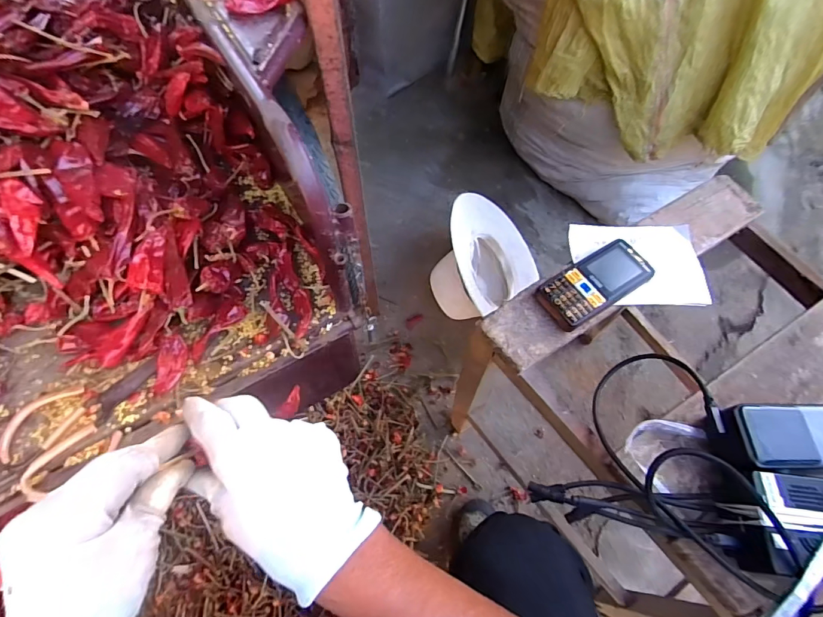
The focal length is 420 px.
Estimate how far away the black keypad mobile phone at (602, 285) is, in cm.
46.1
